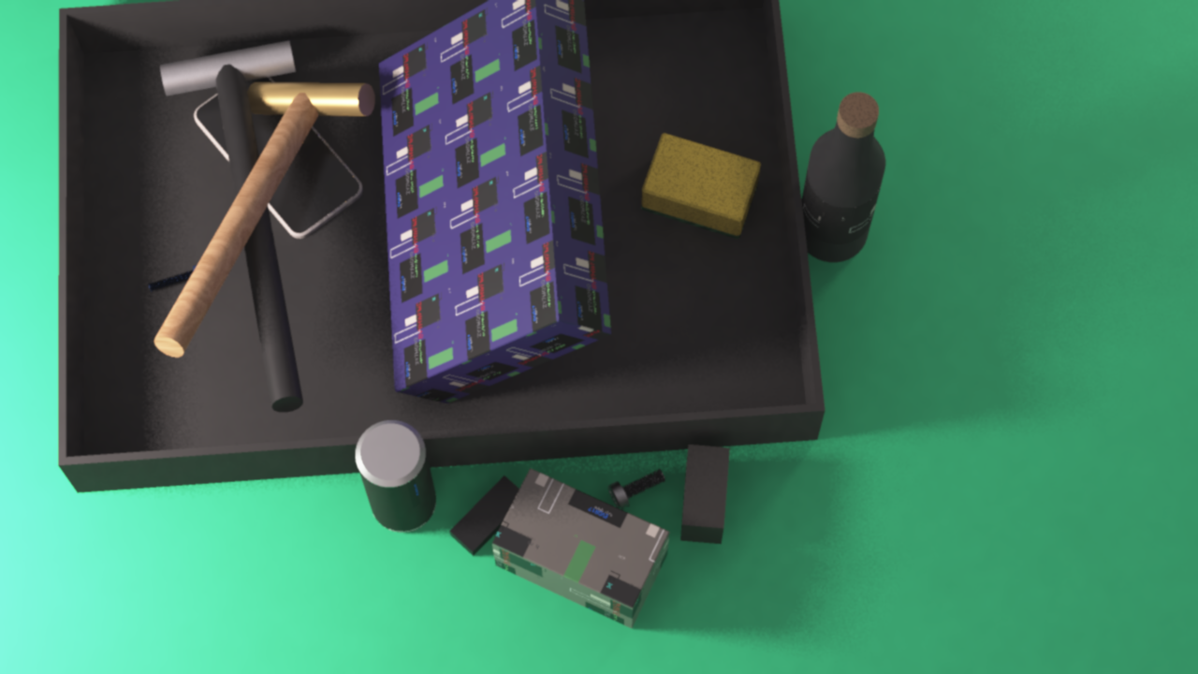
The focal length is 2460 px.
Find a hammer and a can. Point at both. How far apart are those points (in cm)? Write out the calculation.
Hammer: at (257, 191), depth ≈ 198.0 cm
Can: at (396, 476), depth ≈ 184.9 cm
Offset across the image ≈ 25.3 cm
Depth offset = 198.0 - 184.9 = 13.1 cm
Straight-line distance = √(offset across the image² + depth offset²) = √(25.3² + 13.1²) = 28.5 cm
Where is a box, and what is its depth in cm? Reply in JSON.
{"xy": [491, 197], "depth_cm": 193.0}
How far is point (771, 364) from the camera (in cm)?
201.8
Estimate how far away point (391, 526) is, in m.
1.96
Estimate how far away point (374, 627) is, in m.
1.95
